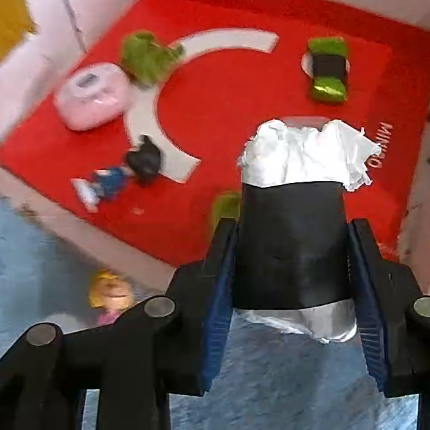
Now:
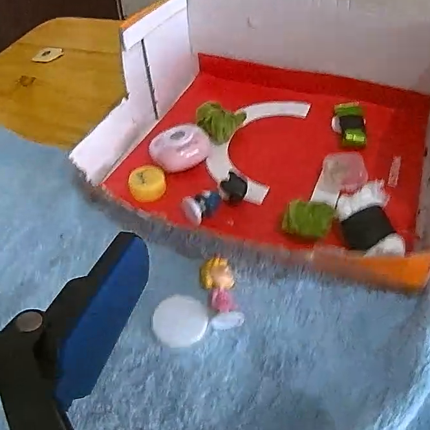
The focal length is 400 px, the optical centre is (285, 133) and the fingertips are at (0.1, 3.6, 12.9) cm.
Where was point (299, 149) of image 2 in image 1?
[251, 101]
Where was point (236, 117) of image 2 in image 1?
[170, 53]
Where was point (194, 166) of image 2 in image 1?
[105, 123]
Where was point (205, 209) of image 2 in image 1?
[103, 193]
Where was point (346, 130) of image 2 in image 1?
[319, 78]
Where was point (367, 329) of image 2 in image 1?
[301, 389]
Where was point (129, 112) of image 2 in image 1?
[38, 48]
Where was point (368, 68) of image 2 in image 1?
out of view
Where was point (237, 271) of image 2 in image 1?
[137, 289]
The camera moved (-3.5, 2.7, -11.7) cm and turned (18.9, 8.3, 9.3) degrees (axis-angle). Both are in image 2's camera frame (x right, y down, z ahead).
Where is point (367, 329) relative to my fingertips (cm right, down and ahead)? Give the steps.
Same point in image 1: (301, 389)
Lens distortion: significant, but it mostly cancels in the depth
Without the rotation = (301, 389) rotated by (-18.9, -8.3, -9.3) degrees = (307, 630)
Parallax in y = 630 − 329 = 301 px
Pixels from centre = 630 − 133 = 497 px
Depth = (focal length × move down − pixels from centre × move ahead) / parallax = (400 × 2.7 − 497 × (-11.7)) / 301 = (1080 − (-5814.9)) / 301 = 6894.9 / 301 = 22.9 cm
Right of the camera ≈ 5.2 cm
Down from the camera ≈ 12.4 cm
From the fingertips = (right, down, depth) − fingertips = (5.2, 12.4, 22.9) − (0.1, 3.6, 12.9) = (5.1, 8.8, 10.0) cm
Would closing now pinch that exact spot? no
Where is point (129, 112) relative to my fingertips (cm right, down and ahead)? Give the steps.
Same point in image 1: (38, 48)
Lens distortion: too large to triangulate
Estimated depth ≈ 33.8 cm
Right of the camera ≈ -14.0 cm
Down from the camera ≈ -1.9 cm
From the fingertips = (right, down, depth) − fingertips = (-14.0, -1.9, 33.8) − (0.1, 3.6, 12.9) = (-14.1, -5.5, 20.9) cm
Would closing now pinch that exact spot? no
